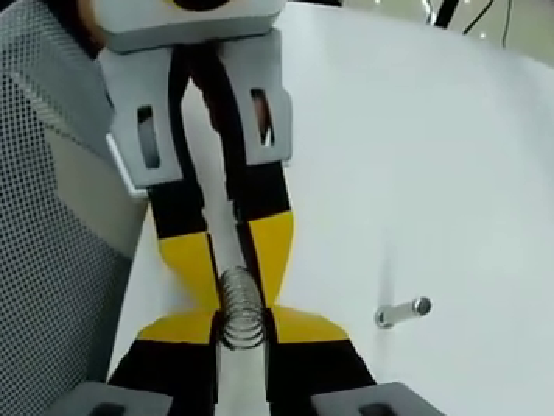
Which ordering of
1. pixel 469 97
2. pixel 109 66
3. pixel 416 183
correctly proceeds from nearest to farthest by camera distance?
pixel 109 66 < pixel 416 183 < pixel 469 97

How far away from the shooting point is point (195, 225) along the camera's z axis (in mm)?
136

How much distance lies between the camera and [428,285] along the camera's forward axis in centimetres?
23.9

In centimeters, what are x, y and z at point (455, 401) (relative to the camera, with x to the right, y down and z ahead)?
(14.4, 15.3, 19.8)

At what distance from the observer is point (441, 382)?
0.20 meters

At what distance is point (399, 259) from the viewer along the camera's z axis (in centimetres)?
24.7

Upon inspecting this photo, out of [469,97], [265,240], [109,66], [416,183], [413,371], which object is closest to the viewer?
[109,66]

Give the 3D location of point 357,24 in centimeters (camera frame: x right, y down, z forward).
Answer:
(11.3, -23.5, 37.7)

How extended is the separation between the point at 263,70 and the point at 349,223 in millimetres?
155

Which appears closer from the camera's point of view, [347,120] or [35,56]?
[35,56]

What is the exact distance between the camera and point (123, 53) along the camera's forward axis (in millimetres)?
114

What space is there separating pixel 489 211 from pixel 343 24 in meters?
0.29

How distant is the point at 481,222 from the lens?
10.52 inches

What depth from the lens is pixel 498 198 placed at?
0.28 m

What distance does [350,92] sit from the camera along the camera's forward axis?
12.59 inches

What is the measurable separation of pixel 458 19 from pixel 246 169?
221.1 centimetres

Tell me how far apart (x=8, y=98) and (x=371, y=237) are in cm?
27.3

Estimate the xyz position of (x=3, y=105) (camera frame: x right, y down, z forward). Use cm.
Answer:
(-15.9, -5.7, 13.7)

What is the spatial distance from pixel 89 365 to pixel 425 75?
44.9cm

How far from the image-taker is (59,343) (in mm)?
185

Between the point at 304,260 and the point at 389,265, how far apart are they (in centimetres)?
6.8

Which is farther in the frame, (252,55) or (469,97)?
(469,97)

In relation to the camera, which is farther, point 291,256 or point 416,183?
point 416,183
